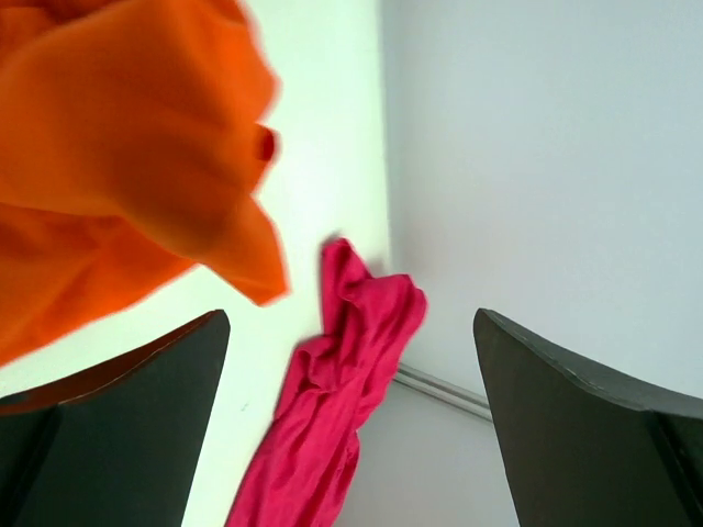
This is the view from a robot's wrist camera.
The orange t-shirt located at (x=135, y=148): left or right of the hand?
=> left
If we only count the gripper's forward direction, how far is the orange t-shirt from the fingertips? No need to be exact.
=> 0.03 m
